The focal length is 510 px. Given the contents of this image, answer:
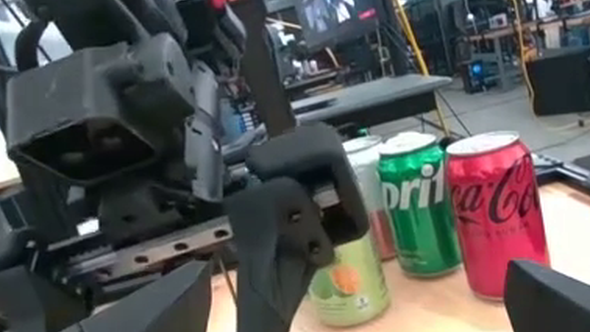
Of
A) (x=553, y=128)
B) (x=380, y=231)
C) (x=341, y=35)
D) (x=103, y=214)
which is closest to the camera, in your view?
(x=103, y=214)

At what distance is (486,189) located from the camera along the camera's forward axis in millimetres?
361

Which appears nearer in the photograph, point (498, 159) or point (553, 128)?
point (498, 159)

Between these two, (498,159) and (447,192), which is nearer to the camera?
(498,159)

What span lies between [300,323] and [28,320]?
0.265m

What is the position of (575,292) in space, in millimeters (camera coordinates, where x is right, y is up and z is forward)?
(48, -21, 82)

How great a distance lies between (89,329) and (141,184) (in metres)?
0.165

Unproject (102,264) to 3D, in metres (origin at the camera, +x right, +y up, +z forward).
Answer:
(-0.092, -0.047, 0.243)

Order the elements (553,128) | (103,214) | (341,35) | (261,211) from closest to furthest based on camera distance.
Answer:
(261,211), (103,214), (341,35), (553,128)

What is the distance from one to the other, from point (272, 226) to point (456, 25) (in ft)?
16.933

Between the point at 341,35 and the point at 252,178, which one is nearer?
the point at 252,178

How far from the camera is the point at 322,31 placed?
53.89 inches

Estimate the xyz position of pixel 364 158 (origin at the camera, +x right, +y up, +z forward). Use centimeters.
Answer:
(6.8, 0.7, 49.3)

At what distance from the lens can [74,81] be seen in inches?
7.72

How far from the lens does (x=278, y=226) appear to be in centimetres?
20.7

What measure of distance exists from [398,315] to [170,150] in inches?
10.45

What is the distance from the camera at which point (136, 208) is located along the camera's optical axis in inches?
9.16

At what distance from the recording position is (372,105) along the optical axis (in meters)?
1.114

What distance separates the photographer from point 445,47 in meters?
4.976

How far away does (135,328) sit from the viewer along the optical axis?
7.3cm

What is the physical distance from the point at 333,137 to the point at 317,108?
1005 mm

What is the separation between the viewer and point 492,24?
15.816ft

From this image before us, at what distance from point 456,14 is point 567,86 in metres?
1.414
